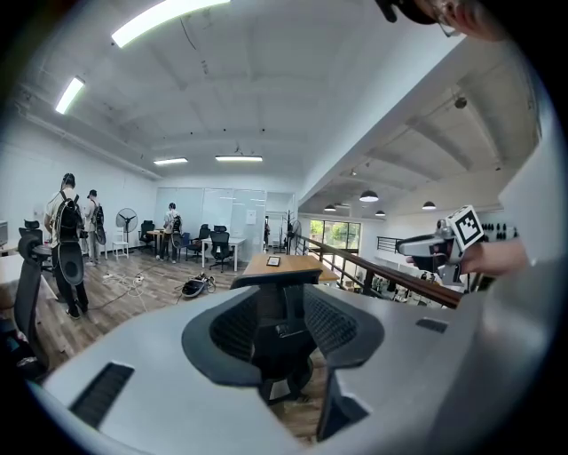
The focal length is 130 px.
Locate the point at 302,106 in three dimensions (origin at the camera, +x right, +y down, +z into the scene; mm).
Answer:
(431, -2556, 2299)

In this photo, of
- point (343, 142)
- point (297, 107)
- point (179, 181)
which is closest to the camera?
point (343, 142)

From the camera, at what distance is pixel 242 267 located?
11.869 feet

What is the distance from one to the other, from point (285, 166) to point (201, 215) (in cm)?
336.4

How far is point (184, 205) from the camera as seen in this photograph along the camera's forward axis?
4.019m

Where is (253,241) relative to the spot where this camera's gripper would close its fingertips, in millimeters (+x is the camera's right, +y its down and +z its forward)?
(-950, 482, 4188)

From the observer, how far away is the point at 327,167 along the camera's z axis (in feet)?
6.798

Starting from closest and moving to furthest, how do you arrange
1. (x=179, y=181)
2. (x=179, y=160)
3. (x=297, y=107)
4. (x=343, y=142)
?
(x=343, y=142)
(x=297, y=107)
(x=179, y=160)
(x=179, y=181)

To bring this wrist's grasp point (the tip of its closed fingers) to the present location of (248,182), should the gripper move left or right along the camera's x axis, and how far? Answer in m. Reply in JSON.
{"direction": "left", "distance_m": 1.163}

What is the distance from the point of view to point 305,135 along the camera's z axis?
325.1 cm

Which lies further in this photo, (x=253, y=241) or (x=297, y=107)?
(x=253, y=241)

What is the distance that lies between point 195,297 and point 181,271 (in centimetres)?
124.9

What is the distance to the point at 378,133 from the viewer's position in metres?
0.966

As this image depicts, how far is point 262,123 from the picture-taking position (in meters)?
2.876

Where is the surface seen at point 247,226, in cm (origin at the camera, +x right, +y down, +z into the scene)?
(-114.5, 4.0, 429.0)

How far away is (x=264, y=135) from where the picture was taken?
330.5 cm

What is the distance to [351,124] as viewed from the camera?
1.288 metres

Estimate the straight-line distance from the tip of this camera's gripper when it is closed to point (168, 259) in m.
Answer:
4.628

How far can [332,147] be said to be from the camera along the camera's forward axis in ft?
6.182

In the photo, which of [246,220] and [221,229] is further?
[246,220]

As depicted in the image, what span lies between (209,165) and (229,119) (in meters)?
2.053

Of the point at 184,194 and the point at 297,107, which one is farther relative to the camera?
the point at 184,194

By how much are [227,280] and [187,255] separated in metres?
2.191

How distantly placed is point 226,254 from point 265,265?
1.961m

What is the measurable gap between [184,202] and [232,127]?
295.3 centimetres

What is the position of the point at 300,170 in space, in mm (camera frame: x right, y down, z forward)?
(656, -1971, 4578)

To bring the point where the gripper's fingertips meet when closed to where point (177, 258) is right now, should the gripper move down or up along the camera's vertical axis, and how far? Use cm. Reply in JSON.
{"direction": "down", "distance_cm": 97.4}
